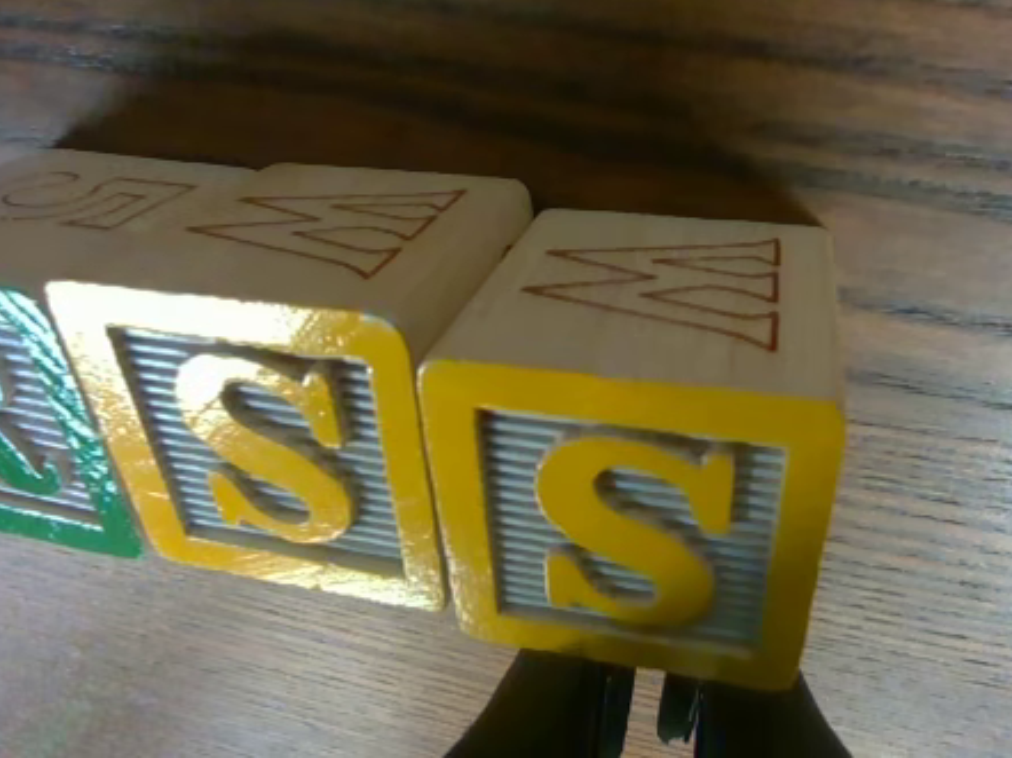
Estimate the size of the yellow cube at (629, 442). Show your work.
Real span ≈ 4.1 cm
Edges: (614, 660), (645, 217)
Span in pixels = sqrt((645 - 614)^2 + (660 - 217)^2) = 444 px
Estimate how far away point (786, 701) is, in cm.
6.2
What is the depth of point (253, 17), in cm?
7.4
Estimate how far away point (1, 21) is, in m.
0.080
